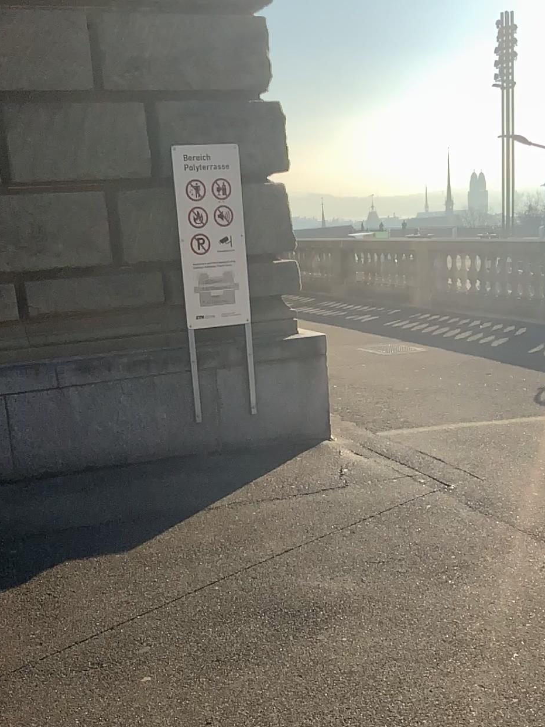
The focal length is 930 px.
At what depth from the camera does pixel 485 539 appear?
4.31 m

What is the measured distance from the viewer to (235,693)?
3.02 meters

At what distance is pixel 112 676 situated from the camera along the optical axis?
3.16 metres

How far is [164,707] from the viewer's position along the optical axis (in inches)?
116

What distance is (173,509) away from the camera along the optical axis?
16.3 feet

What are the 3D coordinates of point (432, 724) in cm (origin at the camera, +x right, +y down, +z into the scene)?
(49, 110, 278)

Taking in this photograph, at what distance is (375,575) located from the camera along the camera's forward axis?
398 centimetres

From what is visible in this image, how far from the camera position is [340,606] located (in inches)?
145

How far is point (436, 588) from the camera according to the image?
381 cm

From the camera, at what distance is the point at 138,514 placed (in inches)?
193
